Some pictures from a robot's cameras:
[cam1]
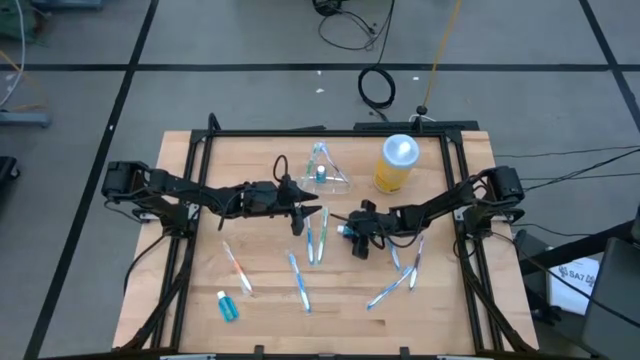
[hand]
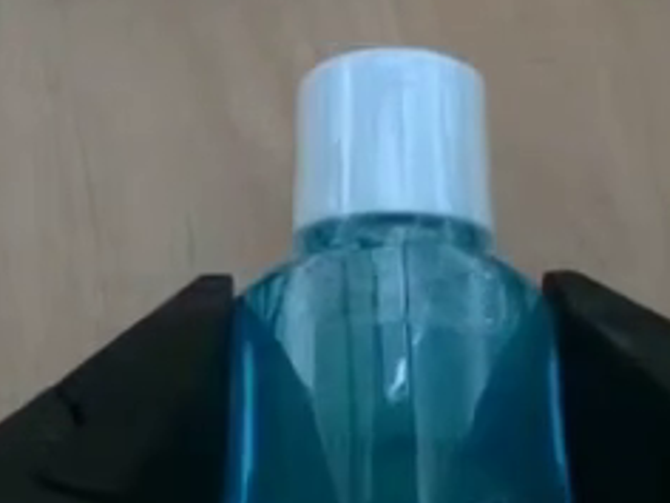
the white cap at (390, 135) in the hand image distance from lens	3.7 inches
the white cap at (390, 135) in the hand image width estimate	0.8 inches
